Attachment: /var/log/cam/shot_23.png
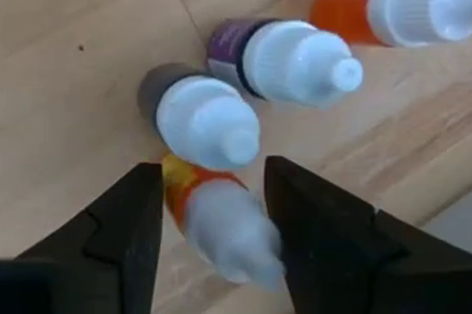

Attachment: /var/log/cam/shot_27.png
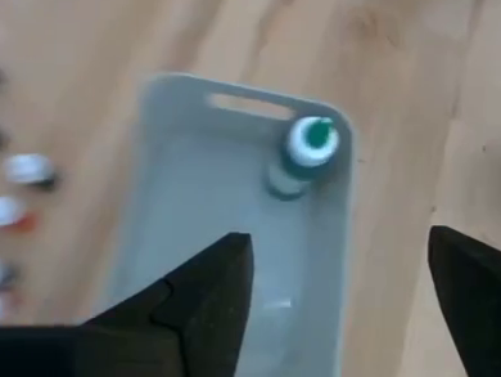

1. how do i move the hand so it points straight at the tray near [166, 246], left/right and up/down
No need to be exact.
Left 112 mm, down 105 mm.
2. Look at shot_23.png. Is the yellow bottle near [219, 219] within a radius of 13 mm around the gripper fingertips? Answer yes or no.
No.
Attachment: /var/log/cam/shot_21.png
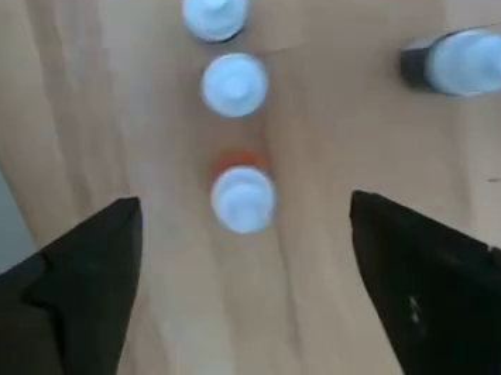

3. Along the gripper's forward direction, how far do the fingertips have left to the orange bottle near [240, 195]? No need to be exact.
12 mm.
